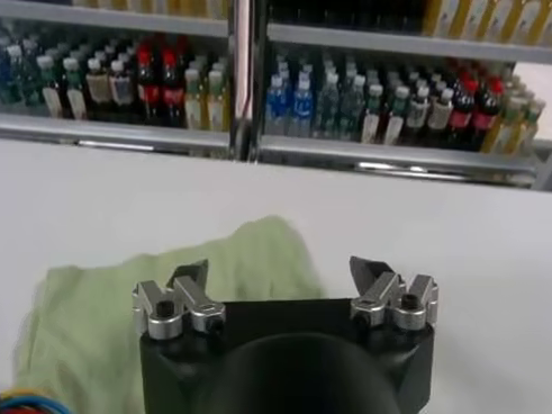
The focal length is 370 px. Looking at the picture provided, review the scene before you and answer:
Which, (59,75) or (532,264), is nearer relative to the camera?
(532,264)

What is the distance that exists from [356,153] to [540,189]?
52.9cm

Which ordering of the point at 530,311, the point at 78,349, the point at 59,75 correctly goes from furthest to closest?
1. the point at 59,75
2. the point at 530,311
3. the point at 78,349

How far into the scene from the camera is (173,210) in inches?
11.33

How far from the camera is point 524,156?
117.4 centimetres

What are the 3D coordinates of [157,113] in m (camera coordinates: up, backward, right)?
(0.293, -1.179, -0.368)

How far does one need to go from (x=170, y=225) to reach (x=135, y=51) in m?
1.10

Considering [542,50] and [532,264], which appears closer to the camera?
[532,264]

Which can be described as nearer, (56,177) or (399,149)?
(56,177)

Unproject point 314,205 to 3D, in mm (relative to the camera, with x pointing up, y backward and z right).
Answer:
(1, -304, 31)

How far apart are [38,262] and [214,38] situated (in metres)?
1.13

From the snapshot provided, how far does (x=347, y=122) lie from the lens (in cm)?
115.7

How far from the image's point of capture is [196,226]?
0.906 ft

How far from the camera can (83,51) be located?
1.17 metres

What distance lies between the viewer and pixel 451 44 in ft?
3.23

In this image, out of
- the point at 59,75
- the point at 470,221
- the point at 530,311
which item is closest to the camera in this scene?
the point at 530,311

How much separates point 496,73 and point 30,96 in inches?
58.84

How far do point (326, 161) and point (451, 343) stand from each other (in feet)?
3.10

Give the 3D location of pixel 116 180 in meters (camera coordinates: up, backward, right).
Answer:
(0.022, -0.313, -0.132)

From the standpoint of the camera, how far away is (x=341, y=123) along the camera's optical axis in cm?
116.1

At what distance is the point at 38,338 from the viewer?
20.1 centimetres

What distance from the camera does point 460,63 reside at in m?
1.20

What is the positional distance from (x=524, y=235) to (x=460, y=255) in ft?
0.23
